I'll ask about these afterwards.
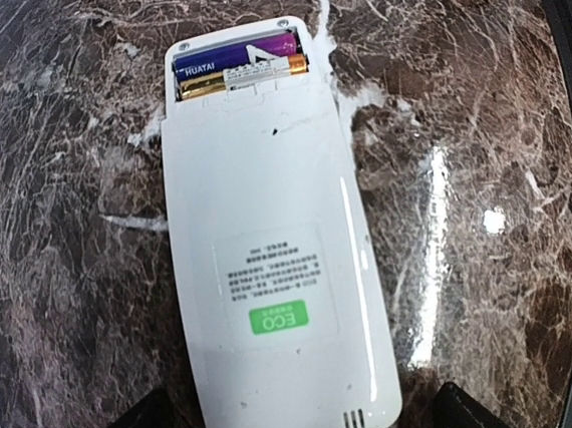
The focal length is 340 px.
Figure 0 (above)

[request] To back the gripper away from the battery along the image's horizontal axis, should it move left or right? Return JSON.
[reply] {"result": "right"}
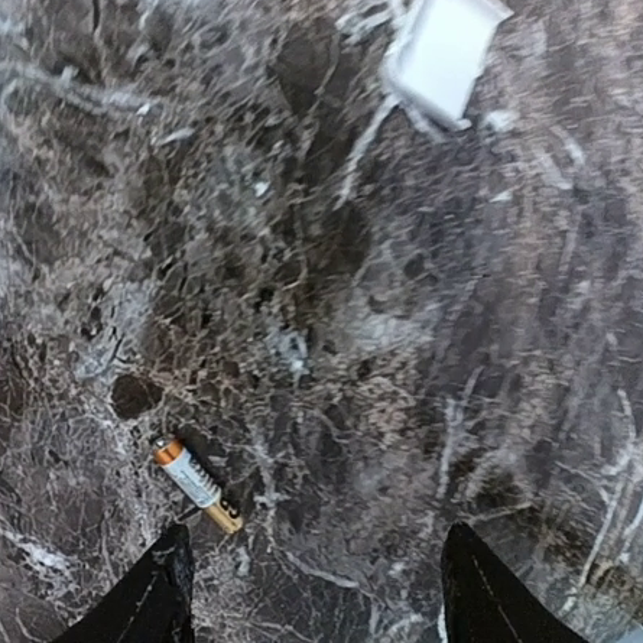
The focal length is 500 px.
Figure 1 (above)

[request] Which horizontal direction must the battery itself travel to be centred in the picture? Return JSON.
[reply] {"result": "right"}
